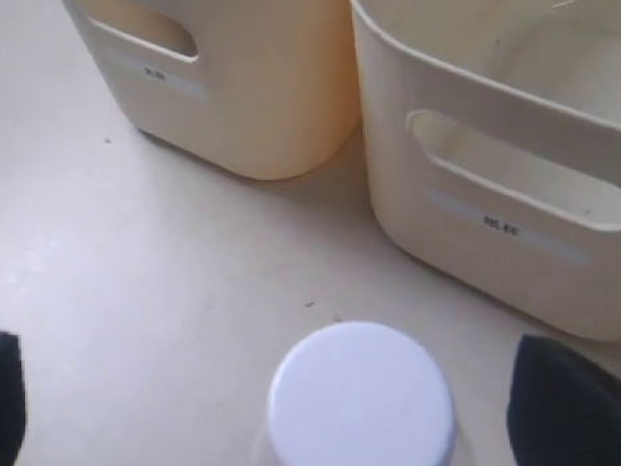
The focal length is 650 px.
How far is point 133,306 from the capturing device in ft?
1.074

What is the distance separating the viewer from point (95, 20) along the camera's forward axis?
309 millimetres

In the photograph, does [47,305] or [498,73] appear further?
[498,73]

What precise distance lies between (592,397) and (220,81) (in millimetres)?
229

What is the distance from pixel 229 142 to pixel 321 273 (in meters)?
0.083

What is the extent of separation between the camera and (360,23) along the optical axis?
0.220 m

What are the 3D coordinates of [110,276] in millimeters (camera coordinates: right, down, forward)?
(-105, 23, 338)

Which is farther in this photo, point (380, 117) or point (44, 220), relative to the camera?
point (44, 220)

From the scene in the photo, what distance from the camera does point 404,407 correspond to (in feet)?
0.440

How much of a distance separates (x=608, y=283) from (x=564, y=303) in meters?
0.030

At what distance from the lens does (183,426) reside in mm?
292

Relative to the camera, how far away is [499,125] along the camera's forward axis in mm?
207

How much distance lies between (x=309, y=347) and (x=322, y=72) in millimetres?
182

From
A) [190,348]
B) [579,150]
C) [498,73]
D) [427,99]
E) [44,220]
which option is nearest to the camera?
[579,150]

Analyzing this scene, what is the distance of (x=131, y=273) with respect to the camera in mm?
338

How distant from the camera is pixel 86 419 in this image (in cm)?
29.8

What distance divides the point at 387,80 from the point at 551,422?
0.146 m

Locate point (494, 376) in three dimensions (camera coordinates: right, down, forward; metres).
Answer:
(0.080, 0.062, 0.294)

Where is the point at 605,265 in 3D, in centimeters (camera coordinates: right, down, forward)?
(10.4, 1.1, 24.0)

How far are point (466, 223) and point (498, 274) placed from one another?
0.111ft

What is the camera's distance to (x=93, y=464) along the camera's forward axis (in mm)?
286

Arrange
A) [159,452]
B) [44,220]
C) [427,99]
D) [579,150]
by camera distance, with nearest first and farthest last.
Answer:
[579,150], [427,99], [159,452], [44,220]

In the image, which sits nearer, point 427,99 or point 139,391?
point 427,99
